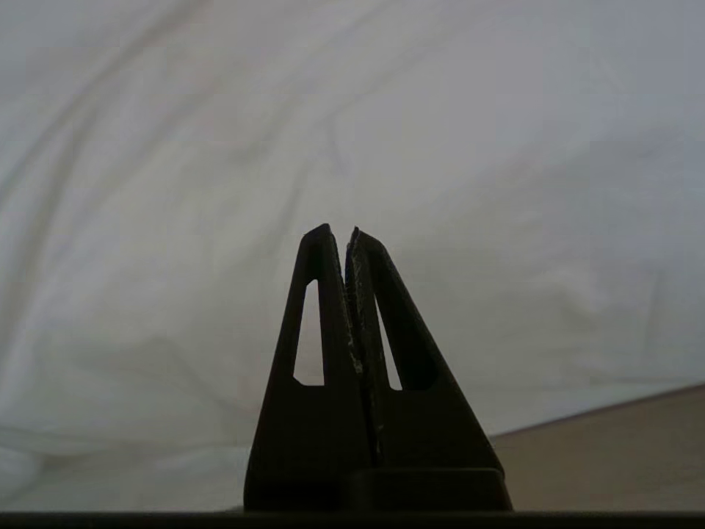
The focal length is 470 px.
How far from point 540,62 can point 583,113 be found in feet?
0.115

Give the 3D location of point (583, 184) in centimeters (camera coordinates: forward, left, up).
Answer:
(25.0, -11.6, 4.0)

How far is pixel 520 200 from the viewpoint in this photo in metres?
0.251

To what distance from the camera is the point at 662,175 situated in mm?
249

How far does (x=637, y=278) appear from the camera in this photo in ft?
0.841

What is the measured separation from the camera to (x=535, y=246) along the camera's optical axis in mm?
253

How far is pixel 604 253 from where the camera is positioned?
25.3 centimetres

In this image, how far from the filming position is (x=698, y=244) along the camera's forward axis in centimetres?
25.1

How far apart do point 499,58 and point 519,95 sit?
2.4cm

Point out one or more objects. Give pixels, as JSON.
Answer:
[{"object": "rumpled puffy white duvet", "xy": [131, 221]}]

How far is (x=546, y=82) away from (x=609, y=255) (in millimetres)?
95

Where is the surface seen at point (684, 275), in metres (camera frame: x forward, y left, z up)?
(0.255, -0.169, -0.006)

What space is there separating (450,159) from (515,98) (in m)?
0.046

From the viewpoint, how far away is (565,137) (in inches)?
9.86

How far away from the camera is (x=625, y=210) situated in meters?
0.250
